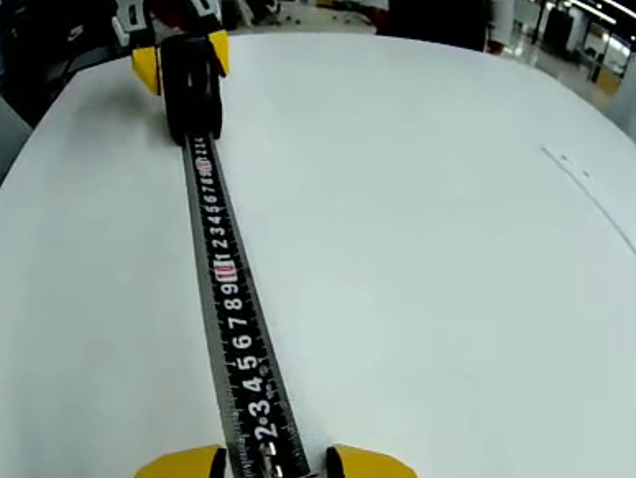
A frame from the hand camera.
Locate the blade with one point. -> [232, 303]
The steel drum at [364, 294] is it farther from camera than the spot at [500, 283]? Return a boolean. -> The camera can't see the steel drum from here.
